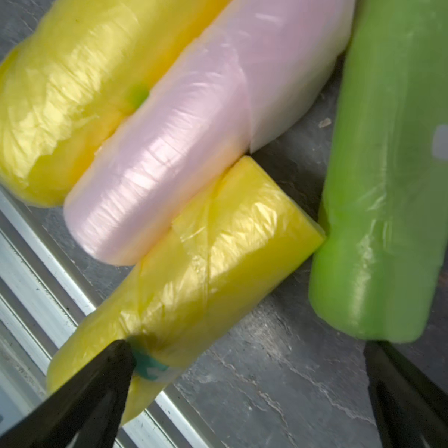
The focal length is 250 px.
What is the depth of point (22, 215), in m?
0.158
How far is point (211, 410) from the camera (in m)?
0.152
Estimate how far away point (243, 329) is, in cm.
14.5
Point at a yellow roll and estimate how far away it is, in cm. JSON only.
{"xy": [240, 238], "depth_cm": 9.4}
